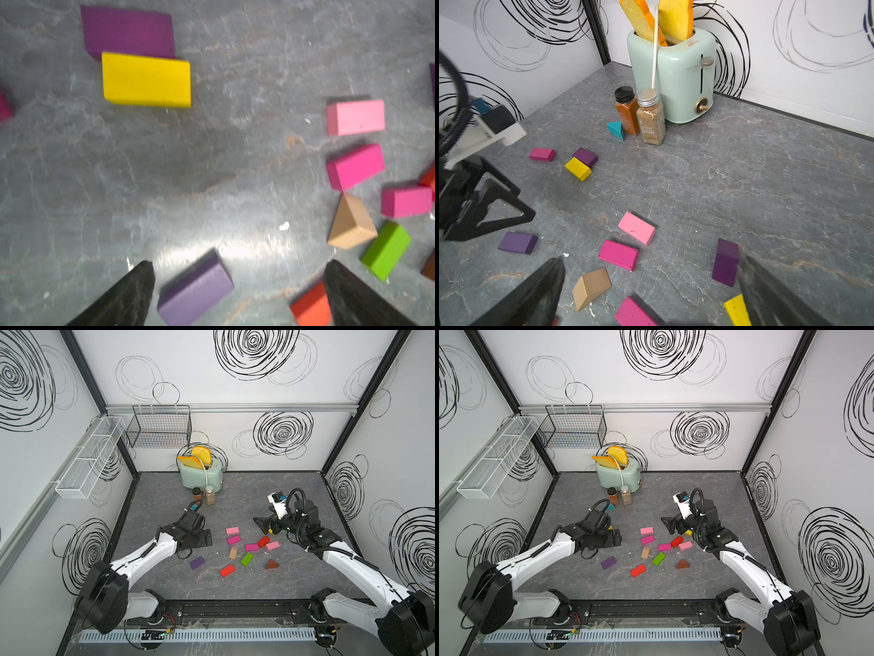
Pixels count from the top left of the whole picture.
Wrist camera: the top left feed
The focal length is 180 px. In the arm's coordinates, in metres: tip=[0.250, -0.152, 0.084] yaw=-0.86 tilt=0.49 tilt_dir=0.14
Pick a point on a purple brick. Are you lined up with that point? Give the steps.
Purple brick: pixel (196, 287)
Where the gripper would land: (214, 217)
Error right in the picture ≈ -0.018 m
Error up in the picture ≈ -0.052 m
Picture right, in the arm's axes = (cos(yaw), sin(yaw)) = (cos(-0.86), sin(-0.86)) = (0.652, -0.758)
Picture up, in the arm's axes = (-sin(yaw), cos(yaw)) = (0.758, 0.652)
Move = error right × picture right + error up × picture up = -0.018 × (0.652, -0.758) + (-0.052) × (0.758, 0.652) = (-0.051, -0.020) m
Goal = tip + move = (0.250, -0.152) + (-0.051, -0.020) = (0.199, -0.172) m
Distance to move = √((-0.051)² + (-0.020)²) = 0.055 m
Lined up (within 0.02 m)? 0.055 ≥ 0.02, so no
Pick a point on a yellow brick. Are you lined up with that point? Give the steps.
Yellow brick: pixel (147, 79)
Where the gripper would land: (214, 217)
Error right in the picture ≈ -0.051 m
Error up in the picture ≈ 0.107 m
Picture right, in the arm's axes = (cos(yaw), sin(yaw)) = (cos(-0.86), sin(-0.86)) = (0.652, -0.758)
Picture up, in the arm's axes = (-sin(yaw), cos(yaw)) = (0.758, 0.652)
Move = error right × picture right + error up × picture up = -0.051 × (0.652, -0.758) + 0.107 × (0.758, 0.652) = (0.048, 0.108) m
Goal = tip + move = (0.250, -0.152) + (0.048, 0.108) = (0.298, -0.044) m
Distance to move = √(0.048² + 0.108²) = 0.118 m
Lined up (within 0.02 m)? 0.118 ≥ 0.02, so no
